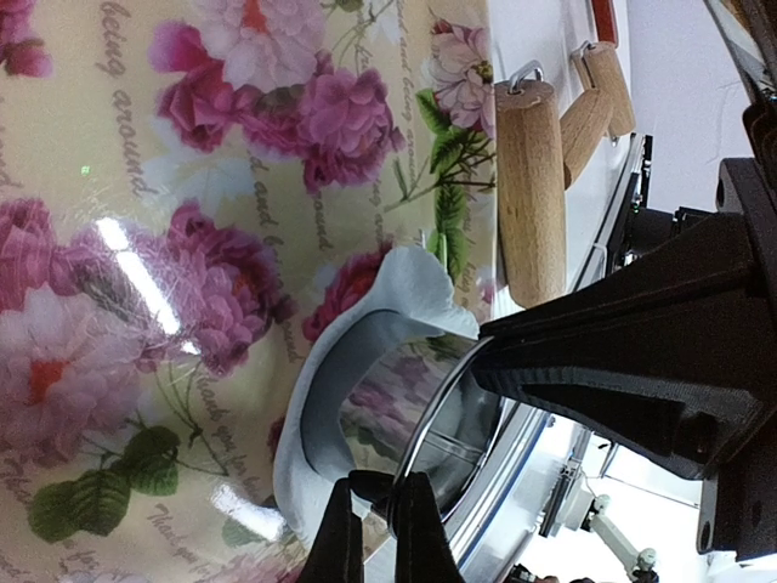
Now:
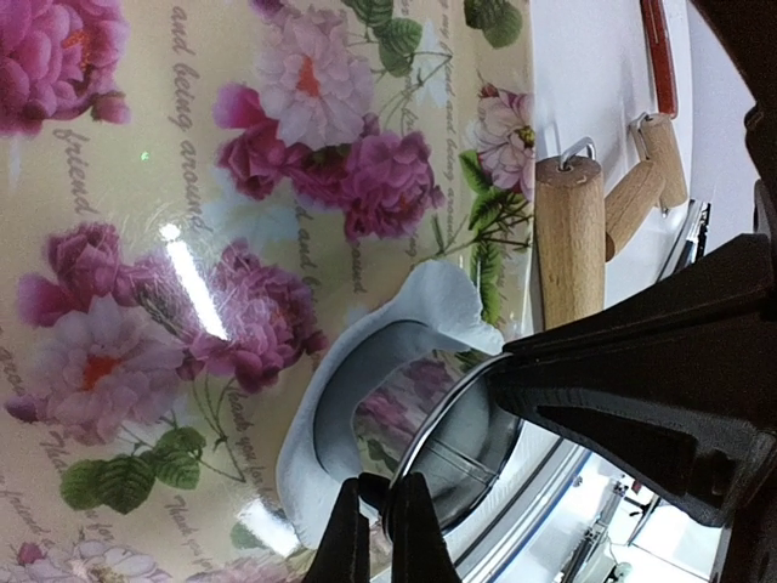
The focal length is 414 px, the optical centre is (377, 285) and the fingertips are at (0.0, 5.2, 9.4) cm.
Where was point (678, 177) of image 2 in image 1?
[625, 105]
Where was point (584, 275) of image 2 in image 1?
[545, 203]
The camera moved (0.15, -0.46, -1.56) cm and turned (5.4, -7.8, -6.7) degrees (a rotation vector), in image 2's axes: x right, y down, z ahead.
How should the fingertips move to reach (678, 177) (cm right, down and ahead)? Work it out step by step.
In image 1: (625, 105)
Lens distortion: too large to triangulate
Depth ≈ 21.5 cm
Right of the camera ≈ 19.6 cm
Down from the camera ≈ -7.0 cm
Offset = (right, down, depth) - fingertips = (19.6, -7.0, 21.5) - (0.0, 5.2, 9.4) = (19.6, -12.2, 12.1) cm
Between the fingers? no
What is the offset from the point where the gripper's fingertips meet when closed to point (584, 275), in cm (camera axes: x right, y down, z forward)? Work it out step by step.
In image 1: (545, 203)
Lens distortion: too large to triangulate
Depth ≈ 15.6 cm
Right of the camera ≈ 8.5 cm
Down from the camera ≈ -0.4 cm
Offset = (right, down, depth) - fingertips = (8.5, -0.4, 15.6) - (0.0, 5.2, 9.4) = (8.5, -5.6, 6.2) cm
Between the fingers? no
